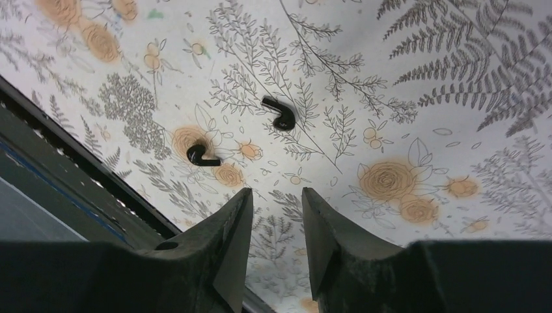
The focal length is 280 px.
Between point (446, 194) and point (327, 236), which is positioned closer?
point (327, 236)

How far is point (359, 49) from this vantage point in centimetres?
18.0

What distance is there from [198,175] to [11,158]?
23.5 cm

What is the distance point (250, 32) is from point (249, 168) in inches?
4.53

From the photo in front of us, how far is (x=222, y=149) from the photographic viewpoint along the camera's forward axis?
0.250m

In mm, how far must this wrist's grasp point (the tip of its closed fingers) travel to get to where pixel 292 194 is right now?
115

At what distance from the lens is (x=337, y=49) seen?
182mm

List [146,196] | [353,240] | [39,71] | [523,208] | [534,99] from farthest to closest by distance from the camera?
[146,196], [39,71], [523,208], [534,99], [353,240]

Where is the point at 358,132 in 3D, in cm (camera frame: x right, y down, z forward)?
(6.0, -2.0, 21.3)

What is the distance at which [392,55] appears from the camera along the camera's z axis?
0.177 meters

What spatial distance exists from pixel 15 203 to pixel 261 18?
423mm

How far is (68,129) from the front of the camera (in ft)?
0.914

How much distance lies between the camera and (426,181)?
0.224 metres

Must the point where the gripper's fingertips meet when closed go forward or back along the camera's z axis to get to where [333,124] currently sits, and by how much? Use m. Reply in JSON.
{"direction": "forward", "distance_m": 0.064}

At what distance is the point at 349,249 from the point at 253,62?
0.535ft

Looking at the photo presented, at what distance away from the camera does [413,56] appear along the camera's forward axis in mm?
175

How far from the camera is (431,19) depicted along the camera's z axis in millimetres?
162

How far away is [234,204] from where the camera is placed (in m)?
0.116

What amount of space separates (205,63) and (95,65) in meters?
0.099

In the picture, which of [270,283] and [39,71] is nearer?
[39,71]

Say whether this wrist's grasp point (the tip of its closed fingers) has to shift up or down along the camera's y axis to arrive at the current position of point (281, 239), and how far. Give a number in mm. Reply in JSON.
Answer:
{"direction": "down", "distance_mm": 68}

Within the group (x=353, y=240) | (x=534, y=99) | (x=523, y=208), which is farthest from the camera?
(x=523, y=208)

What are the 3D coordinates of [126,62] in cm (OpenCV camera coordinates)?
(-12.1, -7.7, 22.2)

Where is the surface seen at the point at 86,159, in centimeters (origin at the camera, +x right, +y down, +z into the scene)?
(-20.8, 0.0, 30.2)

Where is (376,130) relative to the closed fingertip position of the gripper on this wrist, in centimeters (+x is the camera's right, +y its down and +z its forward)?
(7.3, -4.0, 5.9)

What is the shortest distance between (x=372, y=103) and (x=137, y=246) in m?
0.347

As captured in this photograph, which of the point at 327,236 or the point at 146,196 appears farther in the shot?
the point at 146,196
